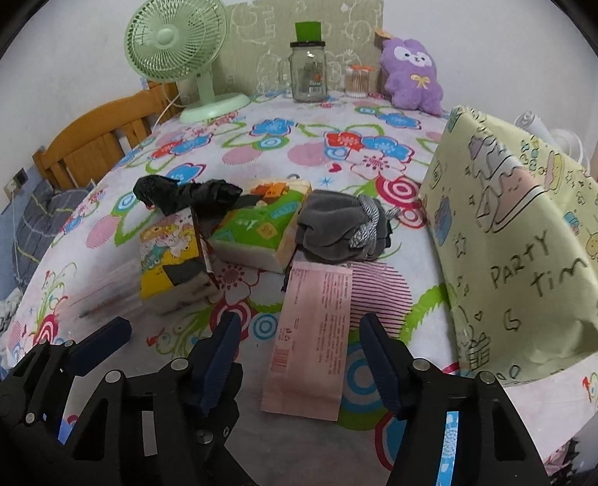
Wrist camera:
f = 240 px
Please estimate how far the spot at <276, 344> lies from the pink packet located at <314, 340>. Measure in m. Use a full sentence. The estimated distance from the pink packet located at <314, 340> to the spot at <276, 344> is 0.020m.
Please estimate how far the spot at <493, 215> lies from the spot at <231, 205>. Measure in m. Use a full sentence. The estimated distance from the spot at <231, 205> to the spot at <493, 215> is 0.181m.
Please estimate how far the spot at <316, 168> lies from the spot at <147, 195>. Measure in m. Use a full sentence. The estimated distance from the spot at <147, 195> to the spot at <316, 168> is 0.170m.
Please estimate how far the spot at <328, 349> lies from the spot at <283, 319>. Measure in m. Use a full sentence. The estimated distance from the spot at <283, 319> to the spot at <328, 349> is 0.029m.
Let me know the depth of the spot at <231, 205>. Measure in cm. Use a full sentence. In this image, the depth of the spot at <231, 205> is roughly 19.1cm.
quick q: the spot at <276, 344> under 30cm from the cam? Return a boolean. True
